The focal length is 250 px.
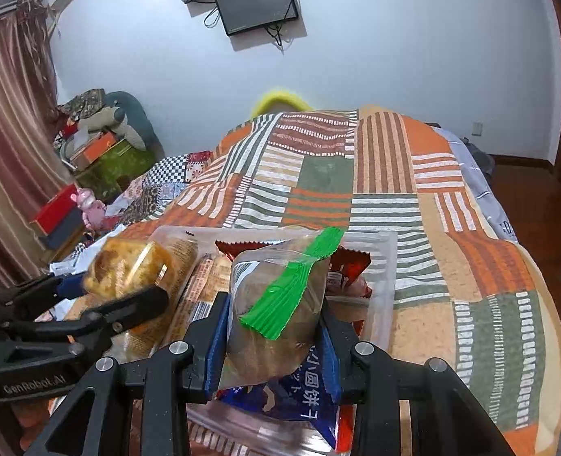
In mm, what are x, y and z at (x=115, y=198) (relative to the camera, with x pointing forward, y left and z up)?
(1332, 1030, 202)

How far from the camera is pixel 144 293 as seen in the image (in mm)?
118

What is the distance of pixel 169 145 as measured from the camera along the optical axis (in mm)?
1608

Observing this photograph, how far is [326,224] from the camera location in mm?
411

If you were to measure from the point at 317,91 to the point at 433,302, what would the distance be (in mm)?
1367

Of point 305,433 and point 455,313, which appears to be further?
point 455,313

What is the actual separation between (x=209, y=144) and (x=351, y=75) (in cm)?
100.6

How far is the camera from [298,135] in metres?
0.564

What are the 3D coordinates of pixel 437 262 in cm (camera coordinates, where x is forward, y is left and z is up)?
(23.6, -17.4, -3.6)

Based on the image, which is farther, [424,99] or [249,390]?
[424,99]

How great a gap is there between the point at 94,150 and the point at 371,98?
1.663m

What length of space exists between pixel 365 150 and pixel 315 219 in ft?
0.705

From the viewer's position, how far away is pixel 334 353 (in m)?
0.075

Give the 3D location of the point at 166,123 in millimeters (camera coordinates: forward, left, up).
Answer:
(1494, 772, 726)

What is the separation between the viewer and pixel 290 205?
460 mm

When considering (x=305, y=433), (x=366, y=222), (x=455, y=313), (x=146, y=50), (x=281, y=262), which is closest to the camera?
(x=281, y=262)

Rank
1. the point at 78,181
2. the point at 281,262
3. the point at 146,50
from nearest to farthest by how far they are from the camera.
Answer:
the point at 281,262 < the point at 146,50 < the point at 78,181

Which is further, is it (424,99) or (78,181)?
(78,181)

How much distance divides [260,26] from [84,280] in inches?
53.91

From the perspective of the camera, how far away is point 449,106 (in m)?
1.129

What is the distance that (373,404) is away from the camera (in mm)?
50

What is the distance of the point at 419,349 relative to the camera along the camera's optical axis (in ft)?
0.519

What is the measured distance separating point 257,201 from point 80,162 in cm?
141.9
